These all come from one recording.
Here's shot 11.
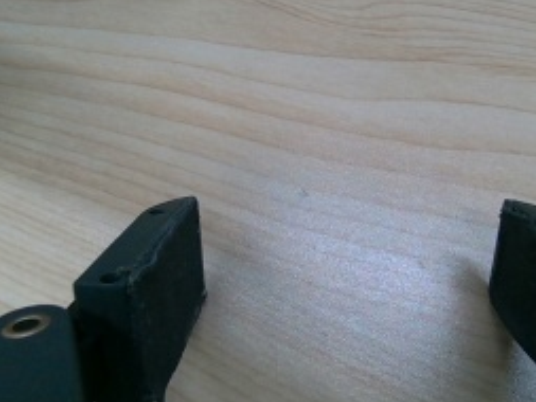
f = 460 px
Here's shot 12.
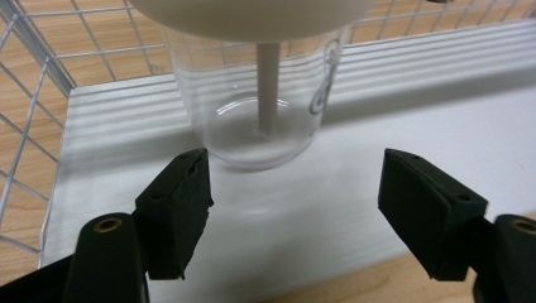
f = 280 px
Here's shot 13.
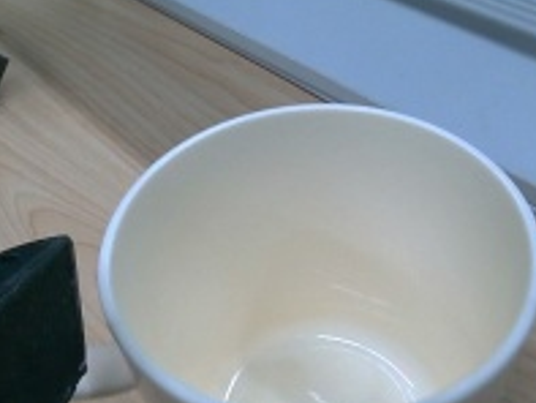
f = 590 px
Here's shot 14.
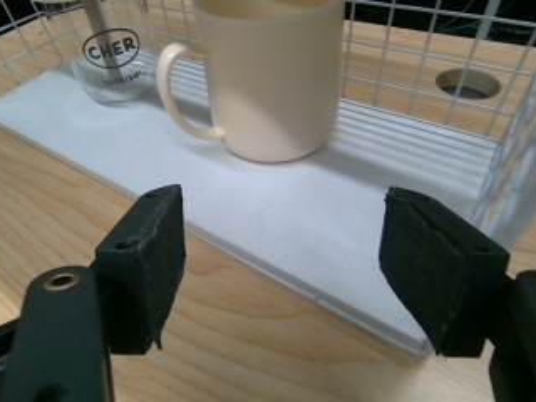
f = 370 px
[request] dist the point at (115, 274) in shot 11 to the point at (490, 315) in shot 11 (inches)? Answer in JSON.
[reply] {"estimate_in": 3.1}
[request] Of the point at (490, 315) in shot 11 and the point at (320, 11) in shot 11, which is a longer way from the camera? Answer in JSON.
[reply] {"estimate": "point at (320, 11) in shot 11"}
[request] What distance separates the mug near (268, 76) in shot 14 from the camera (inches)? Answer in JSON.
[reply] {"estimate_in": 7.5}
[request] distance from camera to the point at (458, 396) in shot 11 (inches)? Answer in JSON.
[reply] {"estimate_in": 3.6}
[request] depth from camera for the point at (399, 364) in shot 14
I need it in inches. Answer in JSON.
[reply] {"estimate_in": 6.5}
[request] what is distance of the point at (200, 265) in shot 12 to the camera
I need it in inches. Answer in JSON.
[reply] {"estimate_in": 4.8}
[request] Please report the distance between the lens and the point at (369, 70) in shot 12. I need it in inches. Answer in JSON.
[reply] {"estimate_in": 7.7}
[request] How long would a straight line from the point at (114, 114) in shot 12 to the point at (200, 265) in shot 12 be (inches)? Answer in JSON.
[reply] {"estimate_in": 4.3}
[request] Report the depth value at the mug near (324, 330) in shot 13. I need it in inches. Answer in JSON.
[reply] {"estimate_in": 7.4}
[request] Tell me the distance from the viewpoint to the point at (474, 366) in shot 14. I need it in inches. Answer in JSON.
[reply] {"estimate_in": 6.4}
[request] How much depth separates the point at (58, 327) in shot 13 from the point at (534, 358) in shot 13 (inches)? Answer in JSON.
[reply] {"estimate_in": 4.0}
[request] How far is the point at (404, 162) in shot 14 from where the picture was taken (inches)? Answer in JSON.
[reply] {"estimate_in": 9.0}
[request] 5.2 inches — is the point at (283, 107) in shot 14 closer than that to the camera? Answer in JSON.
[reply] {"estimate": false}
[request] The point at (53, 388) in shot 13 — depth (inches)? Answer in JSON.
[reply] {"estimate_in": 3.3}
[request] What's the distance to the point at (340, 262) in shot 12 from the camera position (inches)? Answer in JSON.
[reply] {"estimate_in": 4.9}
